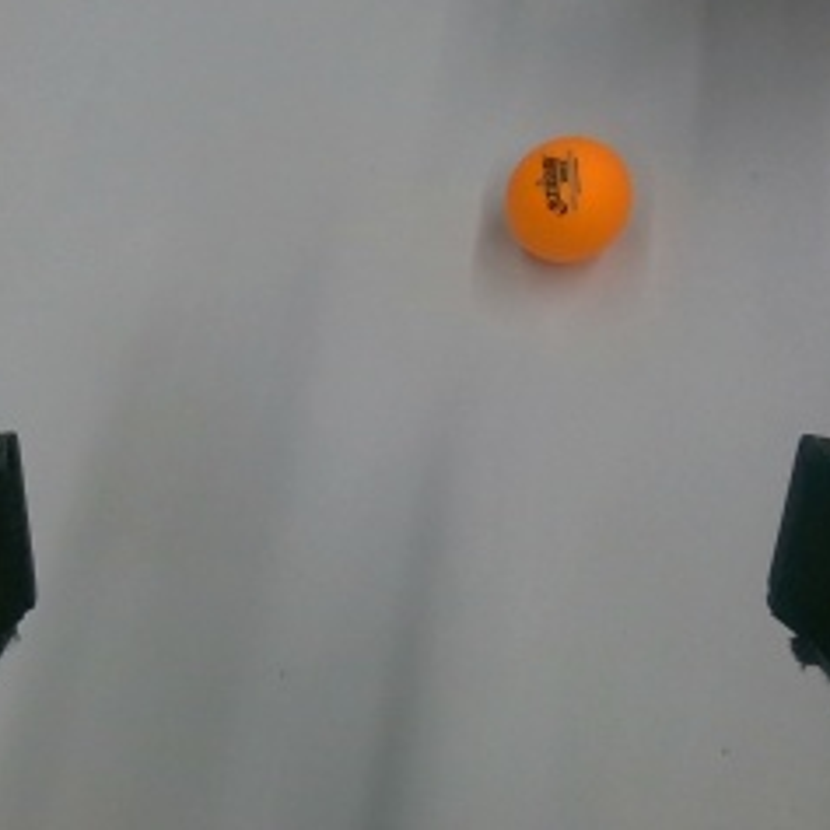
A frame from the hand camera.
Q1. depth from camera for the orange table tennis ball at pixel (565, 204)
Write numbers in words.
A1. twenty-four centimetres

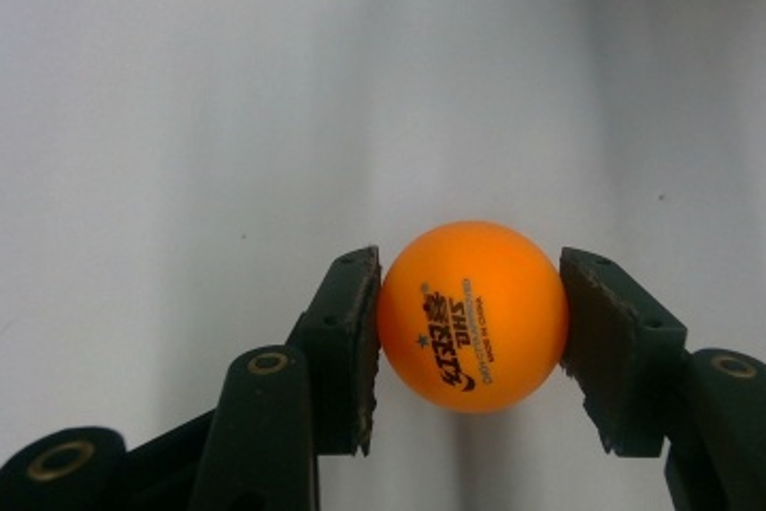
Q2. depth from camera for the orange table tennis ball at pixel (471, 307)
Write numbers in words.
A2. seven centimetres

